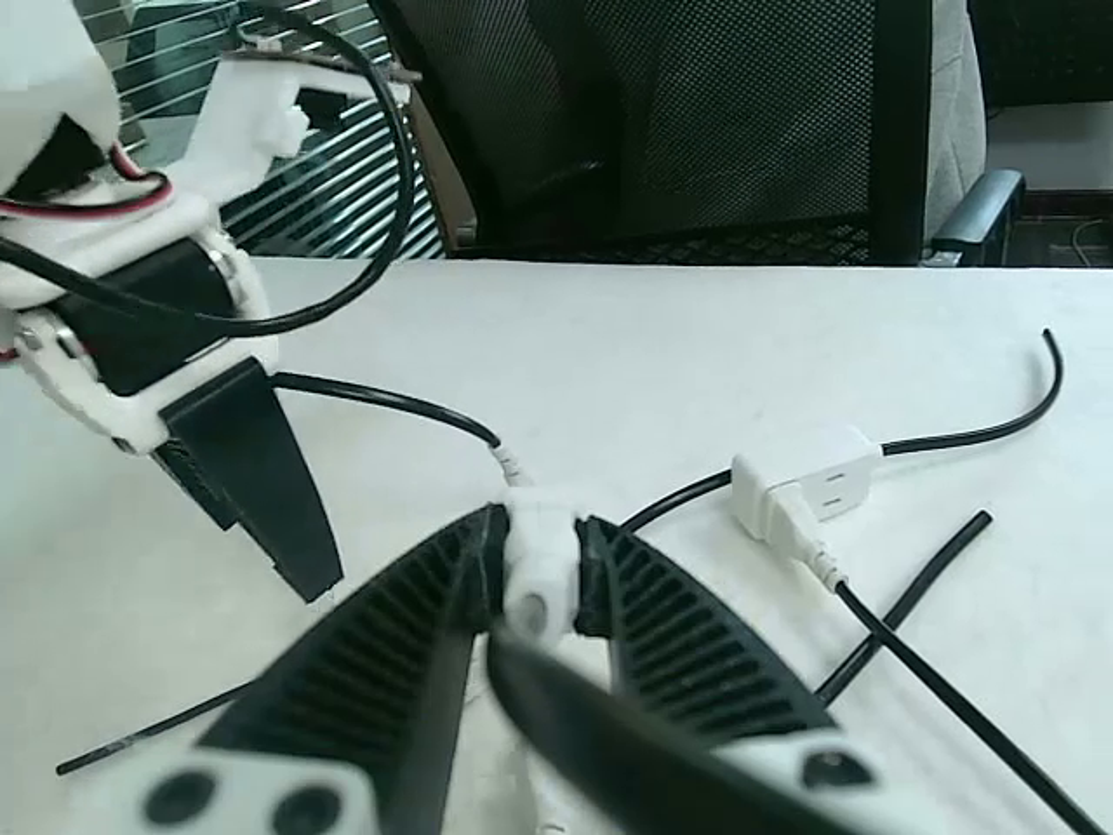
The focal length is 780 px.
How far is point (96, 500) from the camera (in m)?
0.363
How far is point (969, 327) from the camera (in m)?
0.381
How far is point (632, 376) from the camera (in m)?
0.387
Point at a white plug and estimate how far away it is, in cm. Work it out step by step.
Location: (793, 479)
Edge pixels: (777, 555), (815, 432)
Apparent span = √((815 - 777)² + (555 - 432)²) = 129 px
Real span ≈ 4.8 cm
Distance = focal length × real span / apparent span = 780 × 4.8 / 129 = 29.0 cm
